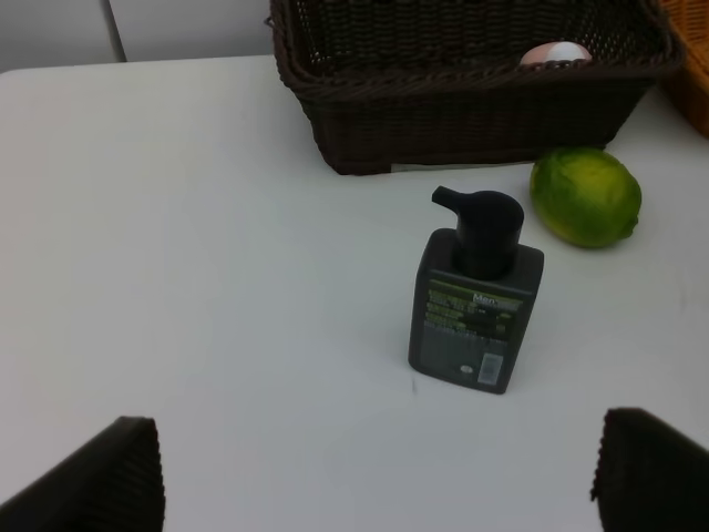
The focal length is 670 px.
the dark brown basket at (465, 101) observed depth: 0.479 metres
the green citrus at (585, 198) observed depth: 0.461 metres
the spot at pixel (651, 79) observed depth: 0.482 metres
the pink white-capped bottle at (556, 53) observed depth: 0.510 metres
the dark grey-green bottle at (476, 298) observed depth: 0.352 metres
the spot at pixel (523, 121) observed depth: 0.507 metres
